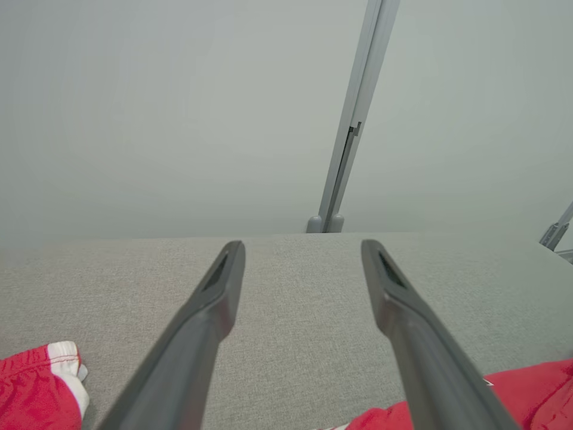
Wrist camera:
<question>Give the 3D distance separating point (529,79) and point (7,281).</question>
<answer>1131 mm</answer>
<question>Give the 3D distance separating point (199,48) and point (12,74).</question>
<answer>311 mm</answer>
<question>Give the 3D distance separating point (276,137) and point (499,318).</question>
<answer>541 mm</answer>
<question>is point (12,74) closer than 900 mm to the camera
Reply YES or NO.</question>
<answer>YES</answer>
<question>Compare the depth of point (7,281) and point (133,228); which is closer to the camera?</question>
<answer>Point (7,281)</answer>
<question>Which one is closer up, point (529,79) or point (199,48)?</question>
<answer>Point (199,48)</answer>
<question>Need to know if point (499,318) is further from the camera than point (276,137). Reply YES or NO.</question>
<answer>NO</answer>
